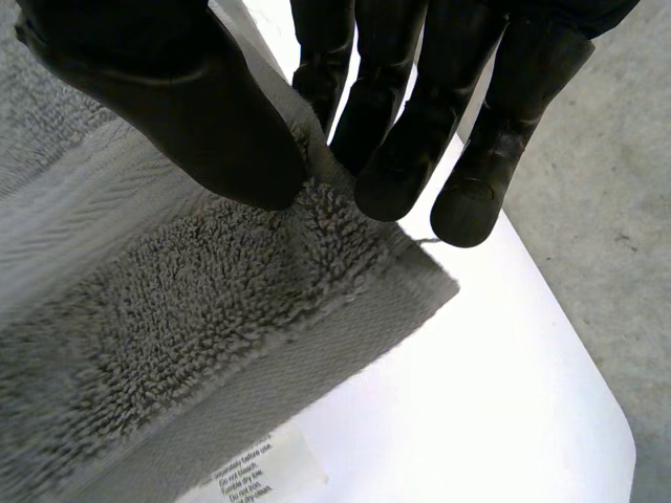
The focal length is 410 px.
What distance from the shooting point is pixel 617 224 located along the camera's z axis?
0.51 meters

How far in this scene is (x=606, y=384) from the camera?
0.55m

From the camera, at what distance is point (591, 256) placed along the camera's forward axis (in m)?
0.54

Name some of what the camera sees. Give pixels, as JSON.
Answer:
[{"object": "towel", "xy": [188, 314]}, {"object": "white care label", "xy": [257, 465]}]

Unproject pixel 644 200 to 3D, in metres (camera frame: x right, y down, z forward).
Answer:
(0.374, -0.057, 0.490)

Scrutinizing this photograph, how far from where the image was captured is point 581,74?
1.654 feet

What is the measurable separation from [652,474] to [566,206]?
370mm

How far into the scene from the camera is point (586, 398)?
19.61 inches

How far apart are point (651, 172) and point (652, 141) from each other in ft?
0.11

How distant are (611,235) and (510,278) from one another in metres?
0.14

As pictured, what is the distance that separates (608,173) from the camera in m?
0.51

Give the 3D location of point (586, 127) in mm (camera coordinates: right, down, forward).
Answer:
(319, -151, 512)

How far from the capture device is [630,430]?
0.54 metres

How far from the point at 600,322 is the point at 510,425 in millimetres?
263

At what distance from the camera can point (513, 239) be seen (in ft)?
1.85
